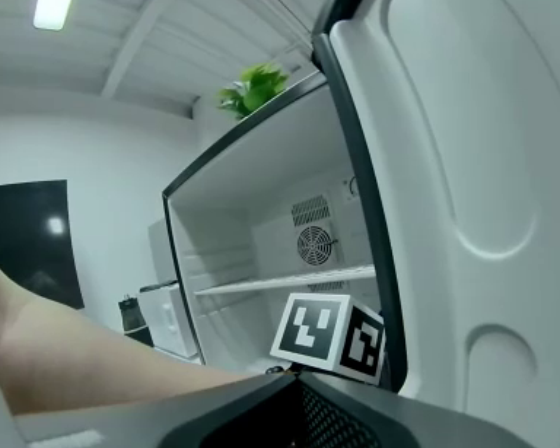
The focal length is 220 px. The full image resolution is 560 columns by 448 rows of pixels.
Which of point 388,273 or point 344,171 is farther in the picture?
point 344,171

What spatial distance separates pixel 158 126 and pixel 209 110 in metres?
0.614

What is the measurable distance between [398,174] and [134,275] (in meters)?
1.937

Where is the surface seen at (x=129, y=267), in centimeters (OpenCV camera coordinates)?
(-119.2, 30.1, 155.1)

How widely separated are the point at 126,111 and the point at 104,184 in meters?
0.794

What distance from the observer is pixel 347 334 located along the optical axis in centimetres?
15.9

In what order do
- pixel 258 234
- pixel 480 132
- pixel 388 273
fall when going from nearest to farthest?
pixel 480 132 → pixel 388 273 → pixel 258 234

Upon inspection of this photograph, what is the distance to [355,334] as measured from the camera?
0.163 meters

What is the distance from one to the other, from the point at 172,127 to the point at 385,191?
261.5 cm

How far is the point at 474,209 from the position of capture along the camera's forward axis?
8.8 centimetres

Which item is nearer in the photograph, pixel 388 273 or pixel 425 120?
pixel 425 120

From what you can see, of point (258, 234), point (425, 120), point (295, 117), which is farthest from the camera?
point (258, 234)

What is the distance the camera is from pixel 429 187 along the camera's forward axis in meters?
0.102

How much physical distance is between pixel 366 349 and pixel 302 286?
0.323 meters

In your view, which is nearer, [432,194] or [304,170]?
[432,194]

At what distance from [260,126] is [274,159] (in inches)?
3.47

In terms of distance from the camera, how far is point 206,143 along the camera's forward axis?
2313 mm

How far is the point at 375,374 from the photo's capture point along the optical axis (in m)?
0.160

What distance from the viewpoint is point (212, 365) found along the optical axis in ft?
1.246

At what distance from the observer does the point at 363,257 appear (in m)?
0.392

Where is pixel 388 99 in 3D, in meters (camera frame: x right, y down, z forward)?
(0.059, -0.072, 0.111)

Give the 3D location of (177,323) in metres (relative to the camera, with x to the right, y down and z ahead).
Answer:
(-0.344, 0.312, 0.645)

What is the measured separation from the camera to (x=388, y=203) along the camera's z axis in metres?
0.115
